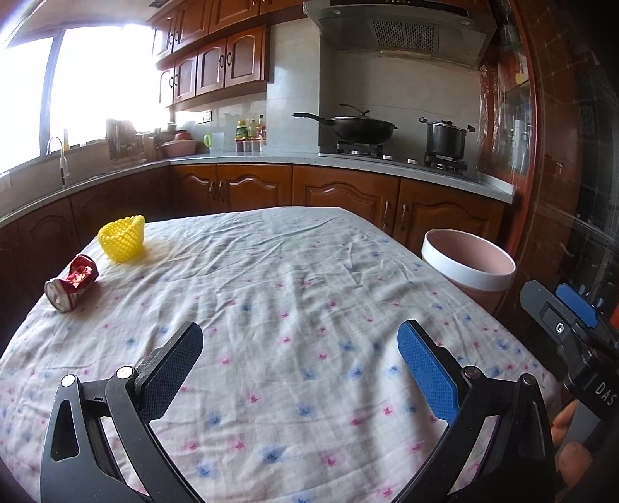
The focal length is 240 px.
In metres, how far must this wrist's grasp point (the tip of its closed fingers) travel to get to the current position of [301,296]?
0.152

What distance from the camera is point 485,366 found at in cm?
16.3

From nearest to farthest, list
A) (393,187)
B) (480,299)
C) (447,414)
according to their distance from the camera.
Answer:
(447,414)
(480,299)
(393,187)

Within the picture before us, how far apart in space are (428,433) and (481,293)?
273mm

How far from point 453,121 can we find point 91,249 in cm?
166.7

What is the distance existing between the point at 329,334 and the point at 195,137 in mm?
2155

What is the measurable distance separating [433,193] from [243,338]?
84.2 cm

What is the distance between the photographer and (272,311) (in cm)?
25.6

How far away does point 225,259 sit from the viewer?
36.3 cm

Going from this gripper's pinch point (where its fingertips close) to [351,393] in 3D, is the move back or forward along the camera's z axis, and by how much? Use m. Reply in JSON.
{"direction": "forward", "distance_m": 0.032}

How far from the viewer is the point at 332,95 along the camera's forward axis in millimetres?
1171

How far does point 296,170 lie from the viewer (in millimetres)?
982

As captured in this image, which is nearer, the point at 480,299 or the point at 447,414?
the point at 447,414

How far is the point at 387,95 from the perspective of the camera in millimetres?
1105

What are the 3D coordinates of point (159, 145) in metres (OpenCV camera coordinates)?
(-1.093, -0.860, 1.520)

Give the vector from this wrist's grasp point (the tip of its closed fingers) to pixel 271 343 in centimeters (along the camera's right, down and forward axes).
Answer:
(-2.4, 4.9, 8.3)

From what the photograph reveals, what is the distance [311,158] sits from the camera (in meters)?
0.915

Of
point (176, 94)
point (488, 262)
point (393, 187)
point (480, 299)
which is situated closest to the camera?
point (480, 299)

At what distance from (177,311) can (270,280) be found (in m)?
0.125

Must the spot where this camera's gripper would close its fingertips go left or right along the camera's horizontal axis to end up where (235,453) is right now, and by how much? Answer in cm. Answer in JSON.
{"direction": "left", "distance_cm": 4.2}

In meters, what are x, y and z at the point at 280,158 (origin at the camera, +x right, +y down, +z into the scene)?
(-0.077, -0.421, 0.990)

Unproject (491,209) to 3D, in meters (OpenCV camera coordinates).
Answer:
(0.732, -0.168, 0.673)

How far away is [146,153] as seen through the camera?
1438mm

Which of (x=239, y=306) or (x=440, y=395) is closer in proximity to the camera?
(x=440, y=395)

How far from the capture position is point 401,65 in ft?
3.214

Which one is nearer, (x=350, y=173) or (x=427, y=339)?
(x=427, y=339)

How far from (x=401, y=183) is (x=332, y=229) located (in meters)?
0.511
